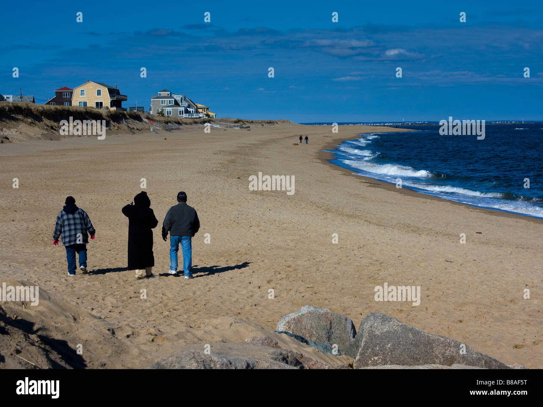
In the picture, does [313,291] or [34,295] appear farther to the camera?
[313,291]

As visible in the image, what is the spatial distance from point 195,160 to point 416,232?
1877 centimetres

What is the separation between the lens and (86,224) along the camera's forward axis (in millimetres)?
9338

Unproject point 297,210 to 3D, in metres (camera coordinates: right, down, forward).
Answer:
(0.94, 0.24, 17.05)

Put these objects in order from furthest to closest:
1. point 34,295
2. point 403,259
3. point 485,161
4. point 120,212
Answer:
point 485,161 > point 120,212 > point 403,259 > point 34,295

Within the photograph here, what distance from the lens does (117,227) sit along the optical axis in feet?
44.9

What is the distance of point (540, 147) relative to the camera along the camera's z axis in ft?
226

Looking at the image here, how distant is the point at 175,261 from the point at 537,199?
21.4m

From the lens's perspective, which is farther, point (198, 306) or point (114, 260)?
point (114, 260)

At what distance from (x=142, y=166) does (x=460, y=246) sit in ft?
63.1

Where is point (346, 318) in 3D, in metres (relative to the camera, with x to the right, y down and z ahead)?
(1.10, 1.70, 6.93)

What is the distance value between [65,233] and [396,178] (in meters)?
26.8

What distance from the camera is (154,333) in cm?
603

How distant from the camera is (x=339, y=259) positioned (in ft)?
37.3

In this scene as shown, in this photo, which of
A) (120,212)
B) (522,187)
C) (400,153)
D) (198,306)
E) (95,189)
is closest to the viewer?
(198,306)

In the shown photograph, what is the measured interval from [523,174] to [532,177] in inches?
88.6

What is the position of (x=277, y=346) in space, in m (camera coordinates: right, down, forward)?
(0.08, 1.70, 5.59)

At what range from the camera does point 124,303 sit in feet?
25.4

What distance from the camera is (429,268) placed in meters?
10.9

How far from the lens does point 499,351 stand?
7.09 meters

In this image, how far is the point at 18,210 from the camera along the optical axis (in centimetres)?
1518

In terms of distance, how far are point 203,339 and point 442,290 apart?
561 centimetres

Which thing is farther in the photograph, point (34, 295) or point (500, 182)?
point (500, 182)
